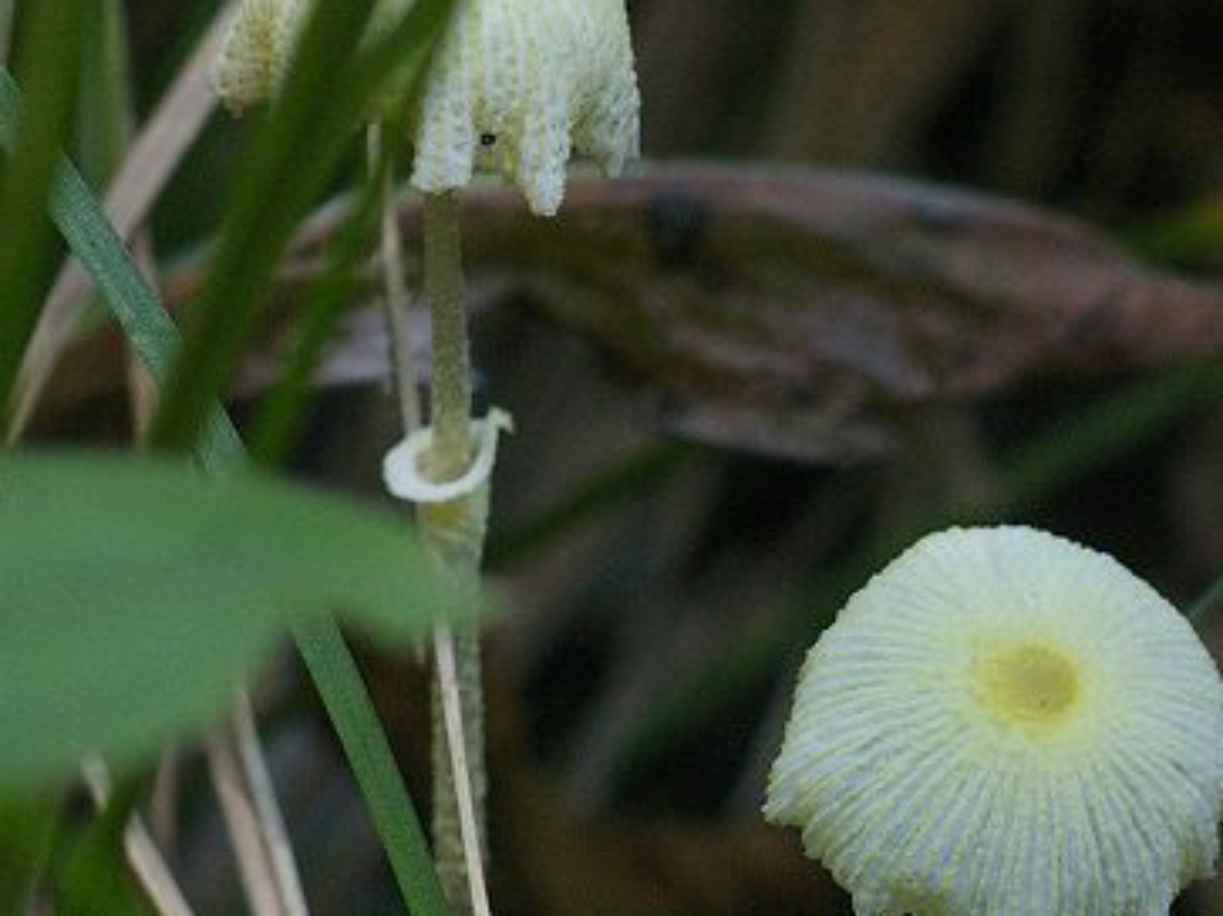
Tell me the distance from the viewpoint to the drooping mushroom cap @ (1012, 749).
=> Around 0.228 m.
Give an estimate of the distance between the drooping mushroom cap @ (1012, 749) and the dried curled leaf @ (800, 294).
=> 0.088 m
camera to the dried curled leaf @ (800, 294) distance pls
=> Approximately 0.308 m.
